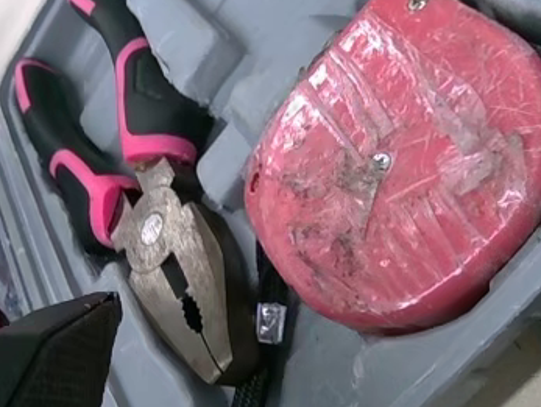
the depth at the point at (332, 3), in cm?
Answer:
approx. 14 cm
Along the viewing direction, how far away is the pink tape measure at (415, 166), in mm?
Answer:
approx. 96 mm
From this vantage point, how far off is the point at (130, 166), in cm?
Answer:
approx. 16 cm
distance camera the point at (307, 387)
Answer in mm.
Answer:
approx. 116 mm
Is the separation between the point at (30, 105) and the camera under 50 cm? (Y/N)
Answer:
Y
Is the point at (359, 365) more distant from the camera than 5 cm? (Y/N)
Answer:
Y
